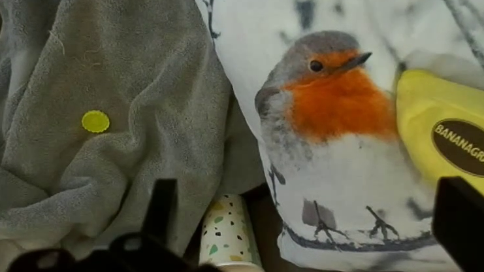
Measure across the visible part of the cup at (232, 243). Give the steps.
Real size ~ 7.2 cm
Opposite edges: (198, 253), (254, 237)
Size in pixels = sqrt((254 - 198)**2 + (253 - 237)**2) = 58 px
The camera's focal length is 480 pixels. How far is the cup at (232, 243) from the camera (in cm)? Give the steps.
Depth = focal length * real size / size in pixels = 480 * 7.2 / 58 = 59.6 cm
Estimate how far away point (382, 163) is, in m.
0.381
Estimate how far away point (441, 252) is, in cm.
41.0
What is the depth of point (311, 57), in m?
0.367
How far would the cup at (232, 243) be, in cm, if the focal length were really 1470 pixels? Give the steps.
Depth = focal length * real size / size in pixels = 1470 * 7.2 / 58 = 182.5 cm
